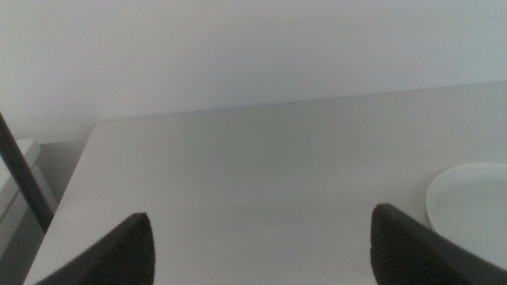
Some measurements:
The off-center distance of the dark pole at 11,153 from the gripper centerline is 26.3cm left.
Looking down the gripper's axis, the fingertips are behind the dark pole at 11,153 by 25.6cm.
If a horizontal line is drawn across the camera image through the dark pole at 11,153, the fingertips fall below it.
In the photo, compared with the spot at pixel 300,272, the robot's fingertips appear higher.
